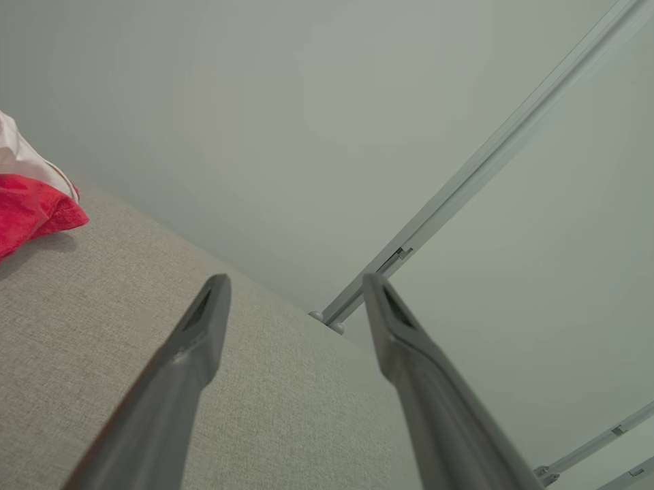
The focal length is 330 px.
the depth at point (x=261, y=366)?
31.4 cm
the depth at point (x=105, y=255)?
29.4 cm
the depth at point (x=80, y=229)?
30.0 cm
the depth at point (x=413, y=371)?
7.1 cm
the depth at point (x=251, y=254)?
72.9 cm
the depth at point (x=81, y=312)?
22.9 cm
